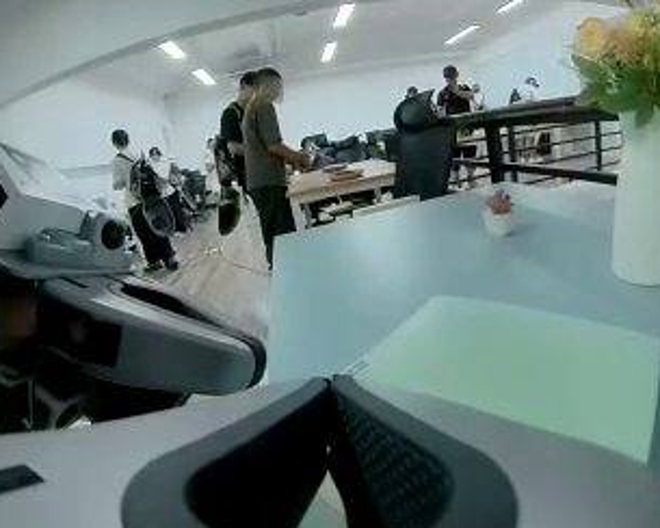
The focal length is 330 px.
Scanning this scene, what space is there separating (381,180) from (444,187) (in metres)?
0.588

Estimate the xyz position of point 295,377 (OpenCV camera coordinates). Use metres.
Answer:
(-0.040, 0.131, 0.372)

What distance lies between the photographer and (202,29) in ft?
7.231

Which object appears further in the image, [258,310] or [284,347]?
[258,310]

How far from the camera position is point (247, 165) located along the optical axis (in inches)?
78.10

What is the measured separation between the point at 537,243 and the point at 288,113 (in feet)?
15.920

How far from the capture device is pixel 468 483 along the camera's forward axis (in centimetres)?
5.3

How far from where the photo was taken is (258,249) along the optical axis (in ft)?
11.674

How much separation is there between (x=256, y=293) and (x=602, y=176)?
91.79 inches

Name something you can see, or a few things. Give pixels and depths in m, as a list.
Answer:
- folder (522, 366): 0.277 m

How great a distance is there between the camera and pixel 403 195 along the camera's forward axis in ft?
5.296

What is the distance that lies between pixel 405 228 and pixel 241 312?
5.971ft

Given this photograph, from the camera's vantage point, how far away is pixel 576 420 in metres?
0.217

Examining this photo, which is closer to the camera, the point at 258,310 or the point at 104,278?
the point at 104,278

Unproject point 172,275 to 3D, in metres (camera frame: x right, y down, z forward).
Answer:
(-1.742, 0.159, 3.449)

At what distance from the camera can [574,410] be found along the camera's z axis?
0.226 m

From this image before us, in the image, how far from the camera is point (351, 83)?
450.3 centimetres

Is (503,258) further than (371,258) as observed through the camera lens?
No
